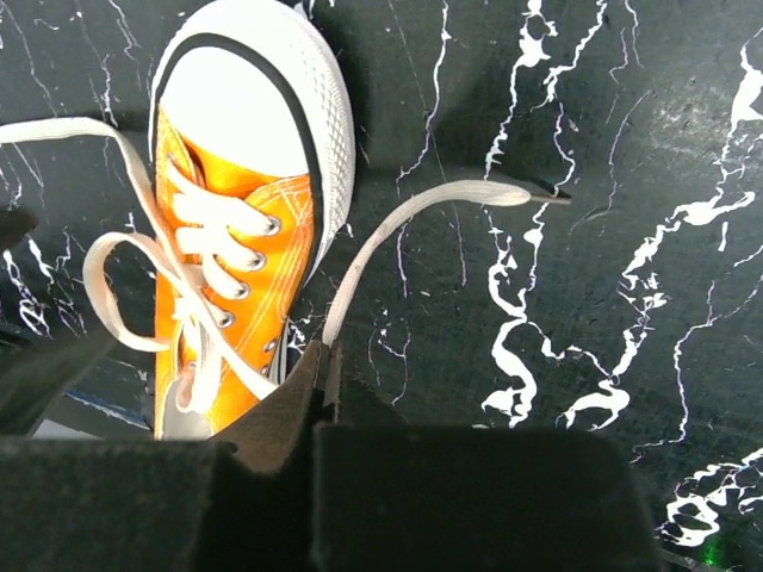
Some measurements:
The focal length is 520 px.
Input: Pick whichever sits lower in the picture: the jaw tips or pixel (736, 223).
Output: the jaw tips
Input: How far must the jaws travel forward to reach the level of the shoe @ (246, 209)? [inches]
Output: 2.4 inches
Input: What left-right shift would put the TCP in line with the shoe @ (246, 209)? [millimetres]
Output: 32 millimetres to the left
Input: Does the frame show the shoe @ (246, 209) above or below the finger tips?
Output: above
